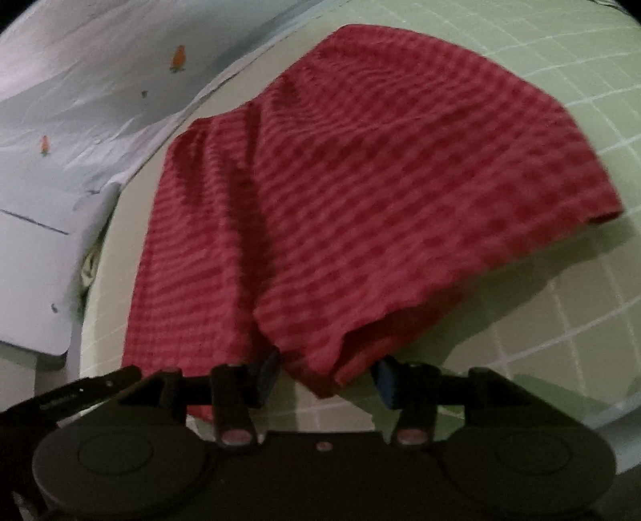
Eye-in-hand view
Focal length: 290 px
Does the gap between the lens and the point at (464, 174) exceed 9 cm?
Yep
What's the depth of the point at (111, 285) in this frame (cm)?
47.1 cm
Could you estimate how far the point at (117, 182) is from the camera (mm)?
626 mm
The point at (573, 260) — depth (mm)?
118 mm
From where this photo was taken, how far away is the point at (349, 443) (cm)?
5.4 cm
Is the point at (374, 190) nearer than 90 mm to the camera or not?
Nope
